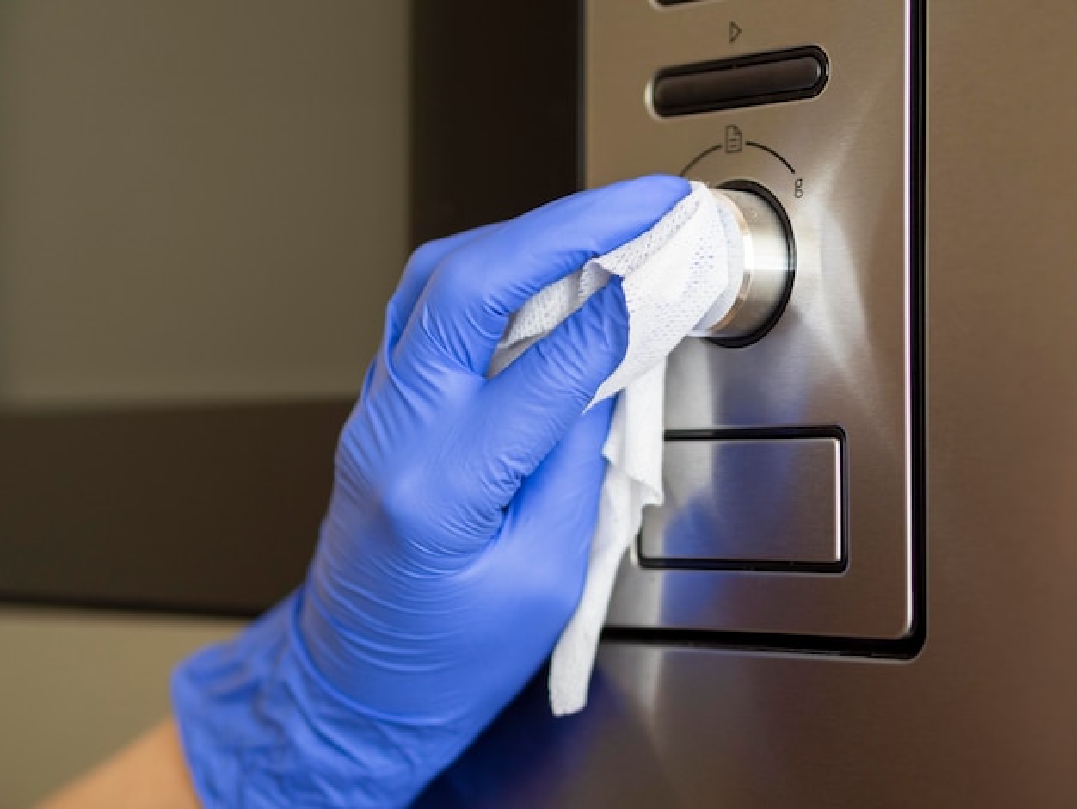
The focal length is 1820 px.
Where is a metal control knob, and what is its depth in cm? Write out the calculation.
Position in the image: (750, 267)
Edge pixels: (740, 345), (761, 188)
Apparent span = sqrt((761 - 740)^2 + (345 - 188)^2) = 158 px
Real span: about 4.6 cm
Distance = focal length * real span / apparent span = 1820 * 4.6 / 158 = 53.0 cm
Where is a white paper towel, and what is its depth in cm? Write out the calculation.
Position in the image: (635, 431)
Edge pixels: (558, 715), (692, 183)
Apparent span = sqrt((692 - 558)^2 + (715 - 183)^2) = 549 px
Real span: about 16.3 cm
Distance = focal length * real span / apparent span = 1820 * 16.3 / 549 = 54.0 cm
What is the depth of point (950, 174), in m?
0.516
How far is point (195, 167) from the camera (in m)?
0.689
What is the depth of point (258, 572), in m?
0.701
